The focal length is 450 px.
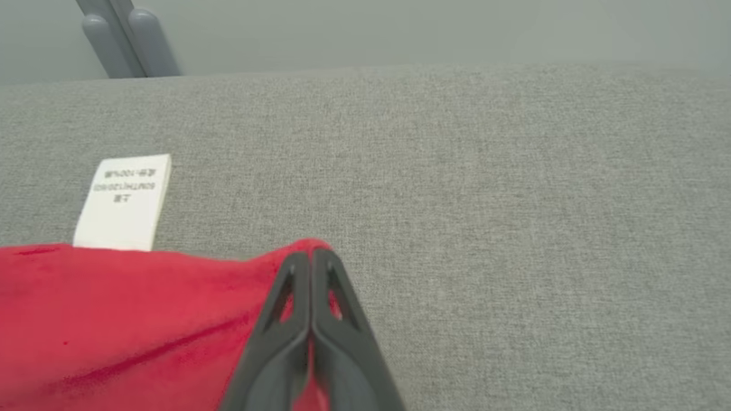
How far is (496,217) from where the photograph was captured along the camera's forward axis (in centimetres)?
24.2

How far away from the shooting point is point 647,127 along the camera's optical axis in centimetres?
29.2

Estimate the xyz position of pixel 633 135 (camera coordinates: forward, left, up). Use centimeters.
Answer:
(28.7, -15.4, 4.0)

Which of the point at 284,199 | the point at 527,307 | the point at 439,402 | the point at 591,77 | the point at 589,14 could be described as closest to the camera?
the point at 439,402

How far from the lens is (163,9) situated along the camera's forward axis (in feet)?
1.867

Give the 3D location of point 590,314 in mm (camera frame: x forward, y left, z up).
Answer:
(214, -99, -49)

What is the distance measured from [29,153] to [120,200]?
85mm

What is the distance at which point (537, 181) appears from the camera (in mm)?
258

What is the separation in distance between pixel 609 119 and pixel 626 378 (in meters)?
0.160

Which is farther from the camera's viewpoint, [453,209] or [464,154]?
[464,154]

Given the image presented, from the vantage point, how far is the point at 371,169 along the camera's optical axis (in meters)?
0.257

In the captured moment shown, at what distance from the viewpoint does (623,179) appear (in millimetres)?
264

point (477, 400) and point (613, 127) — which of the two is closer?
point (477, 400)

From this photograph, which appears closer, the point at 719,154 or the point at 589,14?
the point at 719,154

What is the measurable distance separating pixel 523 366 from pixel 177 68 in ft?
2.060

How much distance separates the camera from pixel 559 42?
65.7cm

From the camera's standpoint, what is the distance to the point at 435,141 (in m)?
0.274

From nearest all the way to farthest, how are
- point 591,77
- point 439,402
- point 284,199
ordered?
1. point 439,402
2. point 284,199
3. point 591,77

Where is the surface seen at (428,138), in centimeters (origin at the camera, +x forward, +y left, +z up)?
(27.5, -3.6, 3.9)

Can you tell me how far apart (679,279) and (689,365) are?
0.138 ft

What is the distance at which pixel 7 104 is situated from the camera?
289 millimetres

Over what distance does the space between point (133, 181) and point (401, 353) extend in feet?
0.573

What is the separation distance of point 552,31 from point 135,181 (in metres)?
0.590
